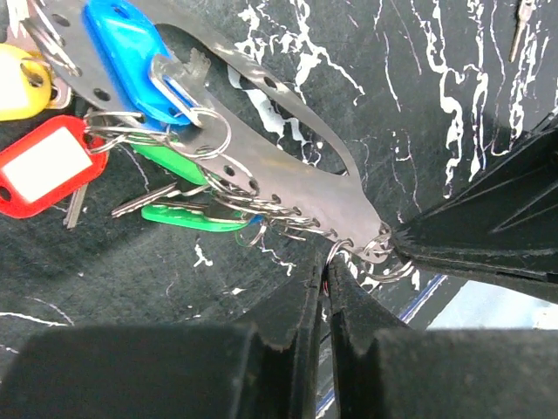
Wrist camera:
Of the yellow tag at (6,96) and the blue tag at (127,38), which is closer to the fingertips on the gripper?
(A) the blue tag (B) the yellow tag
A
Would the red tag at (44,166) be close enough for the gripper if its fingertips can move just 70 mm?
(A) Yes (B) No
B
